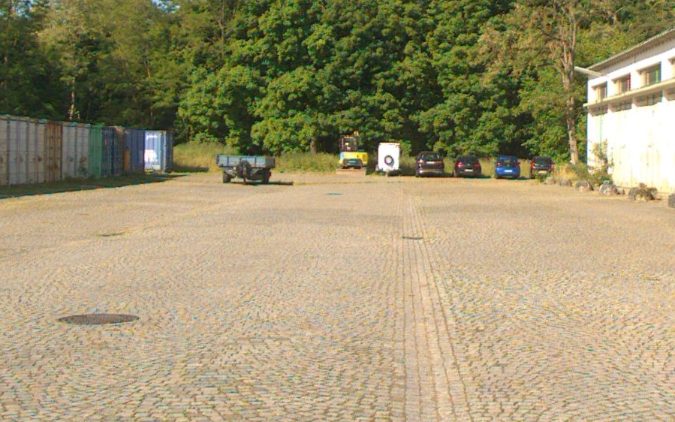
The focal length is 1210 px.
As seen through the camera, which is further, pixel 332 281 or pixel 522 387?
pixel 332 281

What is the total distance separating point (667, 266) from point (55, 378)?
10.1 metres

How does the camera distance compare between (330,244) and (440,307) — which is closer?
(440,307)

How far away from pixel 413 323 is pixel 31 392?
4.39m

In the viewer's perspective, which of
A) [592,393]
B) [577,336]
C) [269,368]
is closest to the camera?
[592,393]

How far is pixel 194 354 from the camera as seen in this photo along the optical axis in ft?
30.5

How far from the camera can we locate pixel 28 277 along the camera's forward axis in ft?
50.5

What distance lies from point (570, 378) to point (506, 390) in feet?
1.92

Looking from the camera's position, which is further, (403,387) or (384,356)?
(384,356)

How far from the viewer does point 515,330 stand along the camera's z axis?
10.5 meters

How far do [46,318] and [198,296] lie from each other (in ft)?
6.98

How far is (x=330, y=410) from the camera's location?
287 inches

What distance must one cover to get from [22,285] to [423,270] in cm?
547

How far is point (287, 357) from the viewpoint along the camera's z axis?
30.0ft

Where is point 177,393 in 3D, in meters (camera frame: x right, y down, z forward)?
(-1.02, 1.11, 7.89)

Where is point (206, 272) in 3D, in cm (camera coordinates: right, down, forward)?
(-169, 75, 1590)

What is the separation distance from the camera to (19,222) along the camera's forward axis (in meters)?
27.1

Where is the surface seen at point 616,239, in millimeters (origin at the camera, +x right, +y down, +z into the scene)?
(5015, 488, 21580)

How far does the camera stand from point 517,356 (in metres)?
9.30

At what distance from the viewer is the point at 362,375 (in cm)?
857

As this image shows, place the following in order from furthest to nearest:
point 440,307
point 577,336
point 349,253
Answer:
point 349,253 > point 440,307 > point 577,336

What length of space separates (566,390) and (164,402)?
2572mm

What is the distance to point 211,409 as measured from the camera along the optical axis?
286 inches
